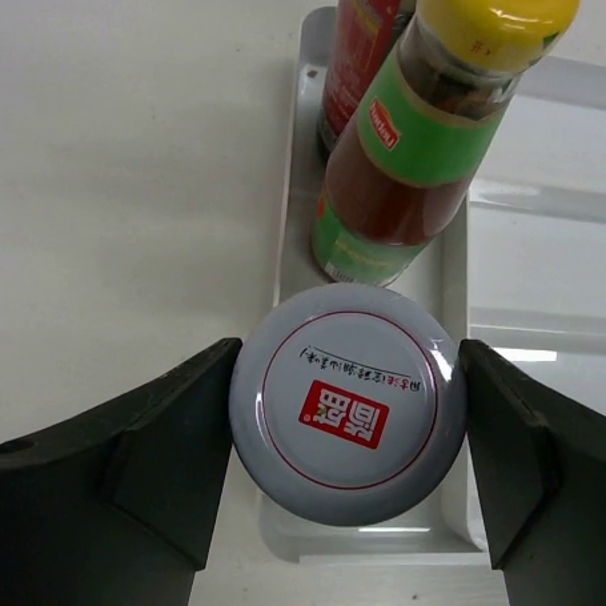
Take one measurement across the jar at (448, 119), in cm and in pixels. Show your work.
Physical span ≈ 3.6 cm
Edges: (373, 82), (490, 140)
Span in pixels = sqrt((490 - 373)^2 + (140 - 82)^2) = 131 px
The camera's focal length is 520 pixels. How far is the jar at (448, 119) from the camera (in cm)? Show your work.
Depth = focal length * physical span / span in pixels = 520 * 3.6 / 131 = 14.3 cm
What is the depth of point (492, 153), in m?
0.314
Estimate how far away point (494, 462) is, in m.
0.111
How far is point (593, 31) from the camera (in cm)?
35.3
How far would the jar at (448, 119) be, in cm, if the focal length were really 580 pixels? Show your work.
Depth = focal length * physical span / span in pixels = 580 * 3.6 / 131 = 15.9 cm
